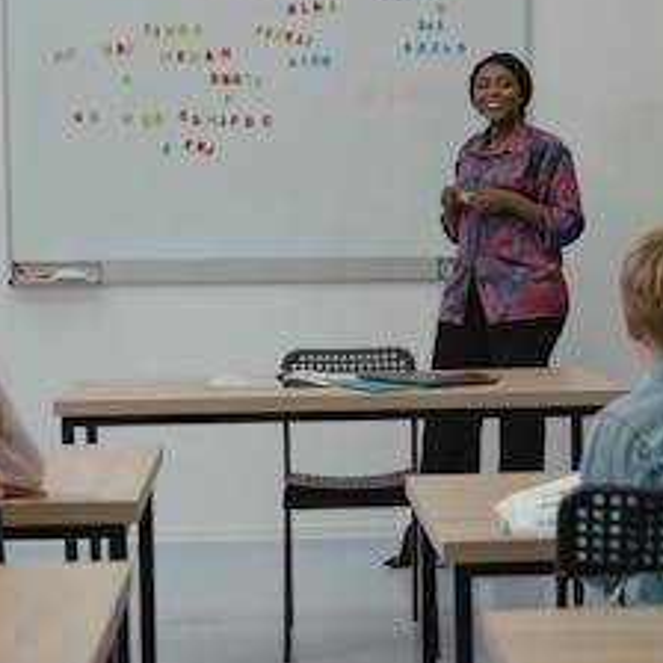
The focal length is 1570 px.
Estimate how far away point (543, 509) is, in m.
2.250
